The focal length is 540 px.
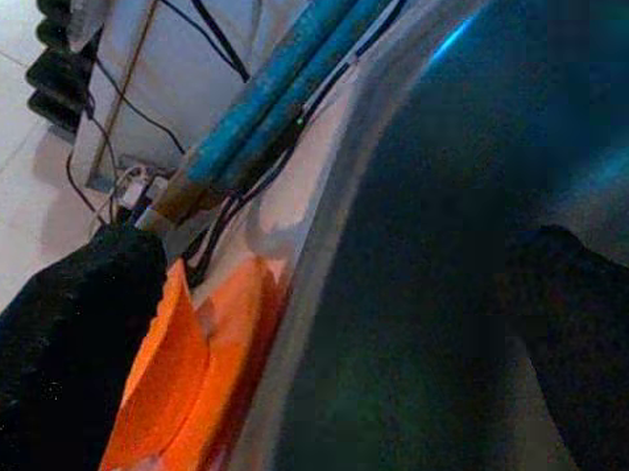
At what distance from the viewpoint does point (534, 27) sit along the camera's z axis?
11.72 inches

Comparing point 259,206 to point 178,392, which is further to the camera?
point 259,206

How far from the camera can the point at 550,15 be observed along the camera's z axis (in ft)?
0.951

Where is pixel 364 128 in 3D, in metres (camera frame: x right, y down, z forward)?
(0.034, -0.075, 0.368)

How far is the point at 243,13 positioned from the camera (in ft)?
1.554

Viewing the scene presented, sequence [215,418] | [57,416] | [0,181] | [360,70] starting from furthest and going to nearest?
[0,181] → [360,70] → [215,418] → [57,416]

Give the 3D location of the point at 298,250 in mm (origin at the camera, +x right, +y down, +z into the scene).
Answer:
(-12, 9, 363)

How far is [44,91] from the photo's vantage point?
0.761 m

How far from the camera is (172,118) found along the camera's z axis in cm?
65.5

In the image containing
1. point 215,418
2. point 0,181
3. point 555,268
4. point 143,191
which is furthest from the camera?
point 0,181

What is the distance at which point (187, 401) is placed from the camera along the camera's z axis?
0.369 metres

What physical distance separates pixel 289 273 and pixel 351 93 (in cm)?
17.3

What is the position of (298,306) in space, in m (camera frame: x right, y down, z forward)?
(-0.010, 0.041, 0.310)

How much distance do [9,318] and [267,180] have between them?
1.550 feet

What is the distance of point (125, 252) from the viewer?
0.279 ft

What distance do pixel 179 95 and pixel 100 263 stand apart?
572 mm

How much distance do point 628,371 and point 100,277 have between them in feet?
0.239

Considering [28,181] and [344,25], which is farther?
[28,181]

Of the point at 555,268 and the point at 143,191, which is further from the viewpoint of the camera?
the point at 143,191

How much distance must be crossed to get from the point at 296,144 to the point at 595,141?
0.264m

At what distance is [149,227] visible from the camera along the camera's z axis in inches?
4.22

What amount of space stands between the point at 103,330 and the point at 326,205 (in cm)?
28.5

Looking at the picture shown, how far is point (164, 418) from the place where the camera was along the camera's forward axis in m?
0.355
